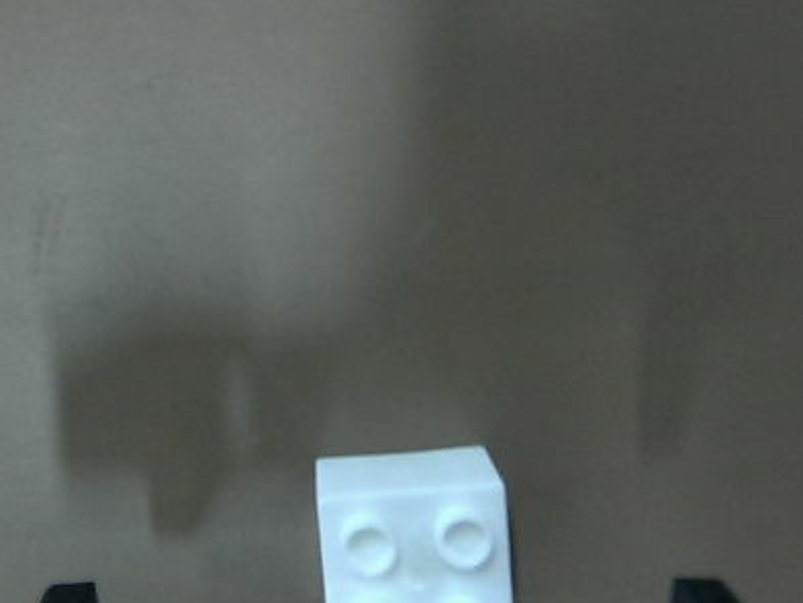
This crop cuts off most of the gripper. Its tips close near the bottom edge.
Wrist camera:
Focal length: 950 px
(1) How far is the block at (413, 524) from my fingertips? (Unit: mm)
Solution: ~12 millimetres.
